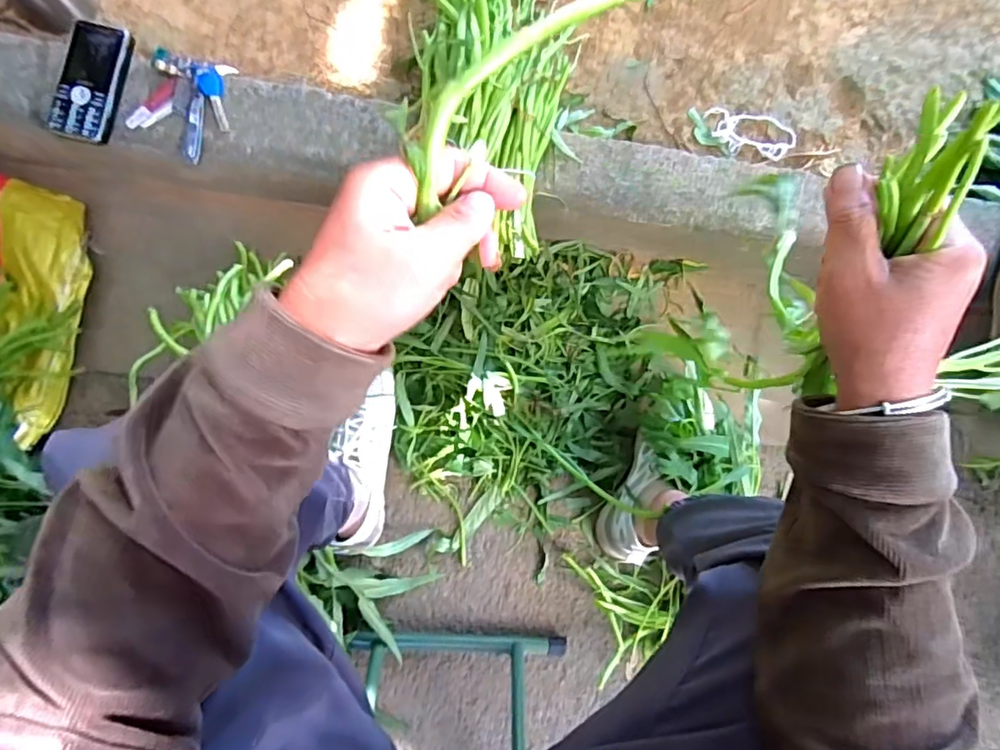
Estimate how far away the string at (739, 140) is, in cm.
78.2
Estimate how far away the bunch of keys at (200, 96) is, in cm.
62.3
